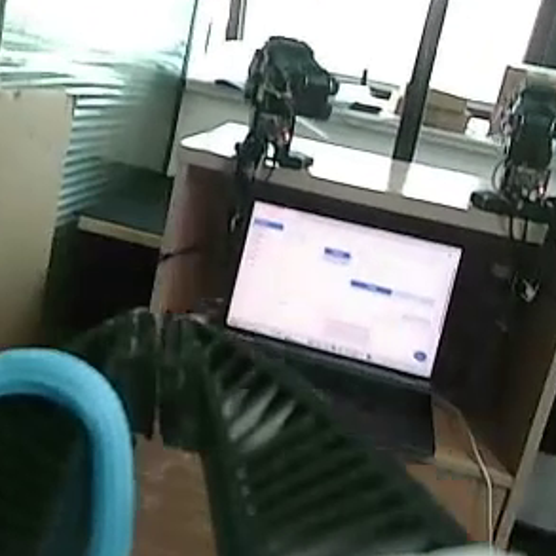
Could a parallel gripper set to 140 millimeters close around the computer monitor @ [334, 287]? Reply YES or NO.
NO
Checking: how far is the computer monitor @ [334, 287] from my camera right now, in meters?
roughly 1.567 meters
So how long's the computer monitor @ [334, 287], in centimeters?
roughly 38.5 centimeters
